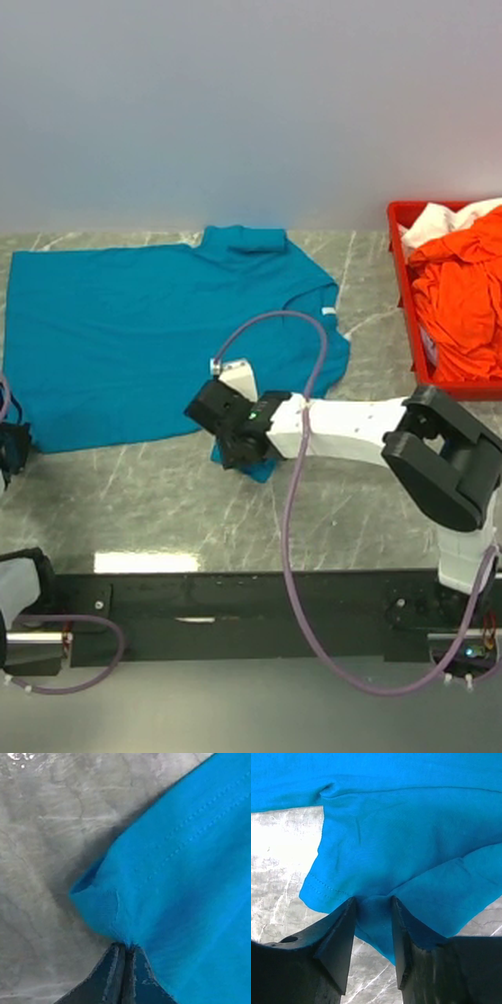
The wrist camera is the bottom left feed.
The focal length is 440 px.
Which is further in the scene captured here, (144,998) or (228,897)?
(228,897)

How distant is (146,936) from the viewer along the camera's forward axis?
0.582ft

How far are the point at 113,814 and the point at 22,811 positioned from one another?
3.1 cm

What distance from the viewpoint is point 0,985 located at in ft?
0.516

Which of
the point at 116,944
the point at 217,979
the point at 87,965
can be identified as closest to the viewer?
the point at 116,944

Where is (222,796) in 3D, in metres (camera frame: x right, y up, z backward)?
(0.037, 0.032, -0.171)

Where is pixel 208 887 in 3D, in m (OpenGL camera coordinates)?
(0.034, -0.004, -0.181)

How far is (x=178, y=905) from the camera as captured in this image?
179 mm

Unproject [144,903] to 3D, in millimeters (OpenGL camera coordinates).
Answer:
(8, -10, -173)

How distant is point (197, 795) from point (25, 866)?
69 millimetres

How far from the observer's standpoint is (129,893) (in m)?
0.167

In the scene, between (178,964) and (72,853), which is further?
(178,964)

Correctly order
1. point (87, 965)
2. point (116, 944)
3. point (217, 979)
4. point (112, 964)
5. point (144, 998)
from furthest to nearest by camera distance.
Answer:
point (217, 979) → point (87, 965) → point (116, 944) → point (112, 964) → point (144, 998)

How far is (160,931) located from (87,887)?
4.0 centimetres

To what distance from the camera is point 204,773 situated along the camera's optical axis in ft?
0.540

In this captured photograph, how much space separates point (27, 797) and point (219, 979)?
118 millimetres

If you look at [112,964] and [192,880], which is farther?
[192,880]

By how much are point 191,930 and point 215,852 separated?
0.034 m

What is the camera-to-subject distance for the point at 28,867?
0.149 m

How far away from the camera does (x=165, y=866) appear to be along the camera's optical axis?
17.1 cm

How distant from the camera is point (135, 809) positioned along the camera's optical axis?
6.22 inches

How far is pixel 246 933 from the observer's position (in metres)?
0.198
